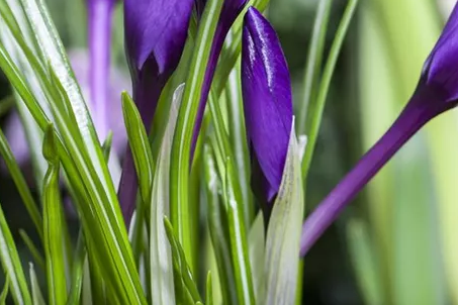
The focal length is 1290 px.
How much is the distance from the crocus stem at pixel (361, 173) to the green leaf at pixel (197, 85)? (in cm) Roughly 3.2 centimeters
How far off is the green leaf at pixel (197, 85) from whoever took this picture? (in cm) Roughly 19.3 centimeters
